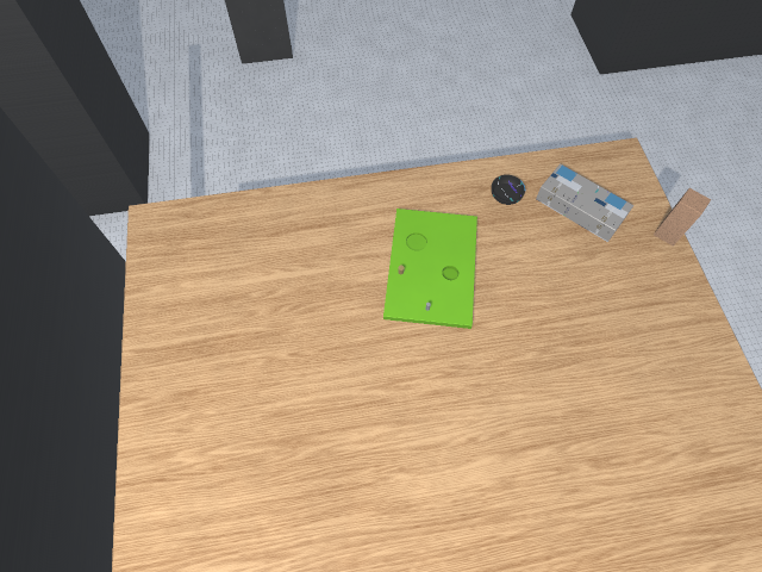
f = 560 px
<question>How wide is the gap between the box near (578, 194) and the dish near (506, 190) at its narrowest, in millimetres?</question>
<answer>20</answer>
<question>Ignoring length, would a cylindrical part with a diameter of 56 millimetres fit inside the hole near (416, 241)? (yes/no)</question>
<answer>no</answer>
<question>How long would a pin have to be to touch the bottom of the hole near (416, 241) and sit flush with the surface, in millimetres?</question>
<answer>4</answer>
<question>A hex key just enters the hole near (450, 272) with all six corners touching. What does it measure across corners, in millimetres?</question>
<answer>24</answer>
